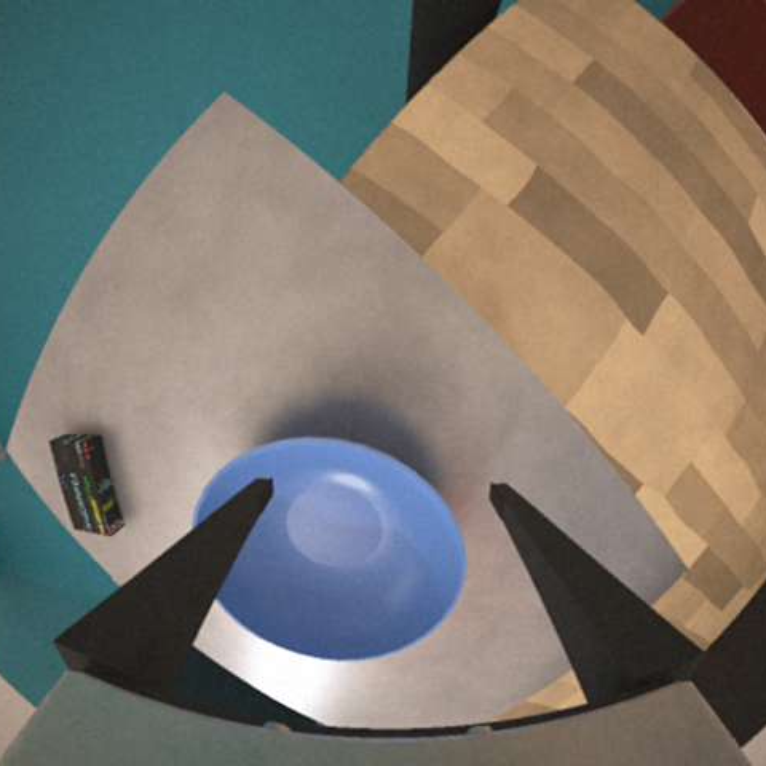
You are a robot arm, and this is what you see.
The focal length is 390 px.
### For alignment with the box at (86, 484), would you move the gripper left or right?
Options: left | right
left

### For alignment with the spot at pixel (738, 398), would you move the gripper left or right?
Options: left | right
right

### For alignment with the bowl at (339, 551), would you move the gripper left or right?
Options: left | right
left

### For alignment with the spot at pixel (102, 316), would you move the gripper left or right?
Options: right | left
left

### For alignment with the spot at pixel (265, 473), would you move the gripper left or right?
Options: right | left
left

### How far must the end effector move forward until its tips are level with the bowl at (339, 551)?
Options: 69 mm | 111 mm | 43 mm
111 mm

